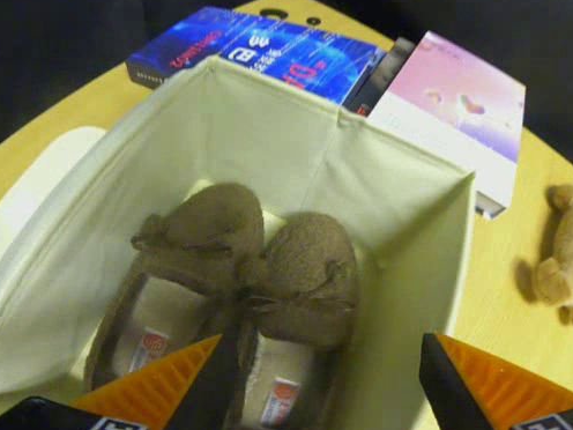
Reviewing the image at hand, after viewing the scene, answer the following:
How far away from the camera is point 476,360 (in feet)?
0.37

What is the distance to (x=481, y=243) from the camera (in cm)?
39.5

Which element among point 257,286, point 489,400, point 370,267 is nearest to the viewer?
point 489,400

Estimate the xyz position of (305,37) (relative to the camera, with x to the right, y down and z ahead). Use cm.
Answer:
(1.8, -25.3, 42.6)

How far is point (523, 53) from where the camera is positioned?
0.48 meters

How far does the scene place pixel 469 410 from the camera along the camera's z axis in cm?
8.5

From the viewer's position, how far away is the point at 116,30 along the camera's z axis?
0.73m

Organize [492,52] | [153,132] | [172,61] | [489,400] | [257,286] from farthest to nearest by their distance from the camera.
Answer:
[492,52], [172,61], [257,286], [153,132], [489,400]

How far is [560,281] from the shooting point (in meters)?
0.32

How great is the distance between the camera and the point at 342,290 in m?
0.24

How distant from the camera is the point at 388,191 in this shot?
253 mm

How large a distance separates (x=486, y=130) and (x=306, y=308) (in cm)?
28.3

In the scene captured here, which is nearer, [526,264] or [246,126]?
[246,126]

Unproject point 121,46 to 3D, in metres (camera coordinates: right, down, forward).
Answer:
(-0.417, -0.454, 0.778)

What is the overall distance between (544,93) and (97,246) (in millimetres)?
675

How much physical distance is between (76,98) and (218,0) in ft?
2.00

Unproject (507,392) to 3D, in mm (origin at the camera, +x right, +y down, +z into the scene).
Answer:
(63, 63, 88)

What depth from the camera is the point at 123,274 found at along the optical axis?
258 mm

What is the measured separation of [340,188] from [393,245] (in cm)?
7.7

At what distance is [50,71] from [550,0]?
980 millimetres

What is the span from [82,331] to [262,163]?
0.20 m

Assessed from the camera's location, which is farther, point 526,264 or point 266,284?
point 526,264
